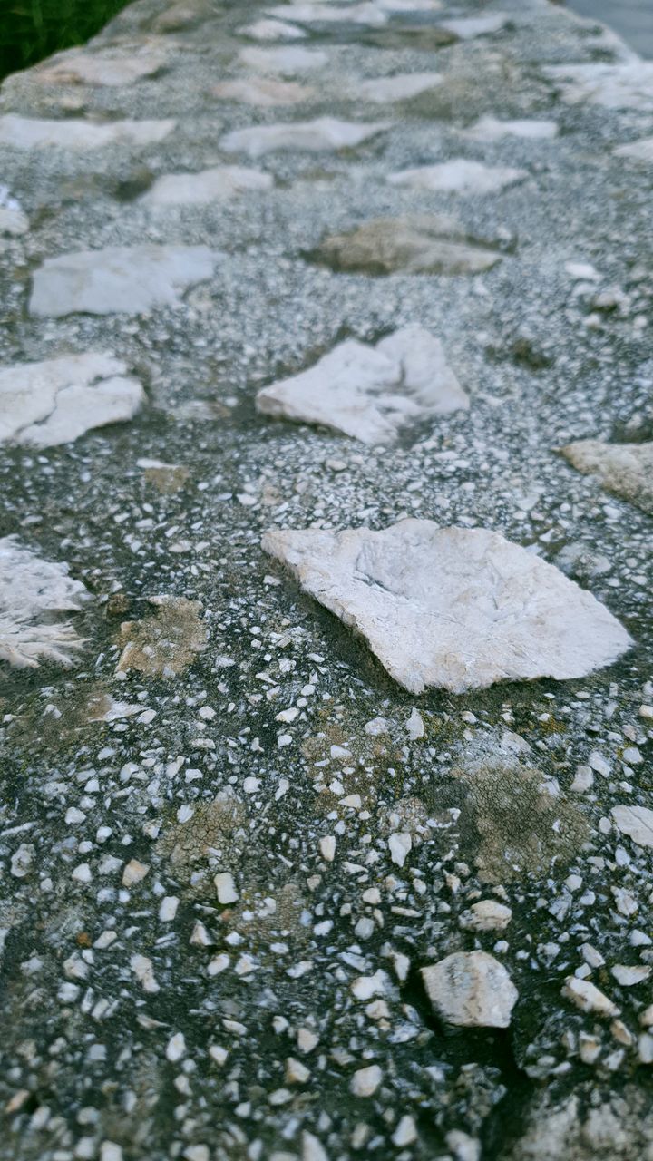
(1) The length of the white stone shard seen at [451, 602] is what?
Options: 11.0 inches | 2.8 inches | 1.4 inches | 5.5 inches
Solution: 5.5 inches
